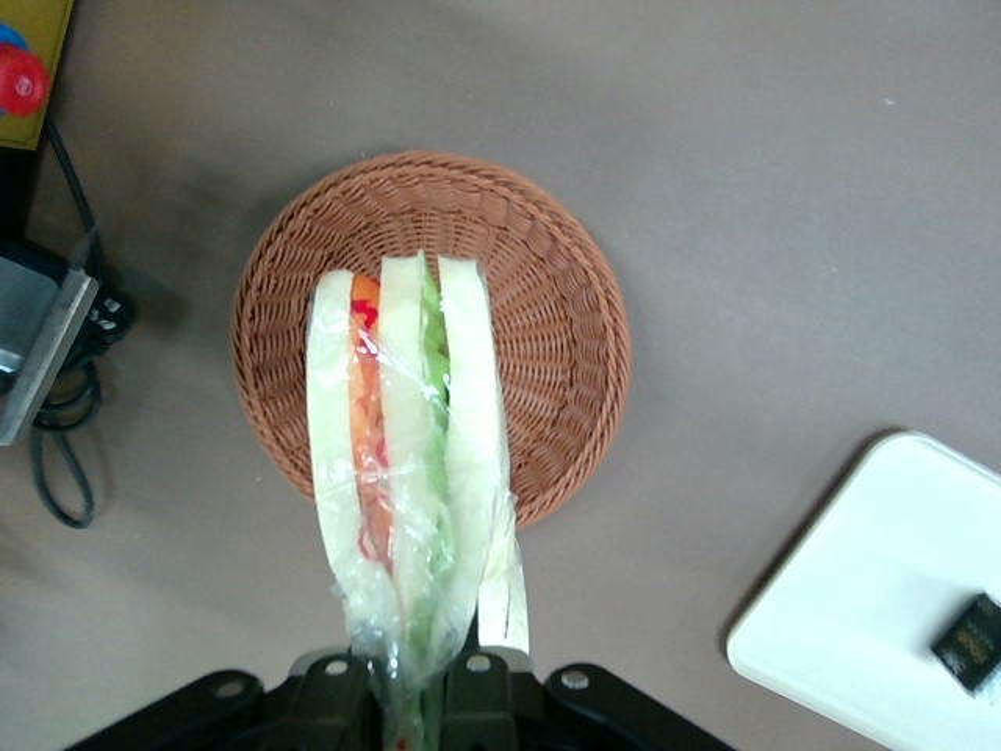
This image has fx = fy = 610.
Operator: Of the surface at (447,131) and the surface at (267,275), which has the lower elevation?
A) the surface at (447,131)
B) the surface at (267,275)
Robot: A
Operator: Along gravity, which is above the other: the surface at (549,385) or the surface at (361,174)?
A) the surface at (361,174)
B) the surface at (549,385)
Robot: A
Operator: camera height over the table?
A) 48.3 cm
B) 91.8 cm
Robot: A
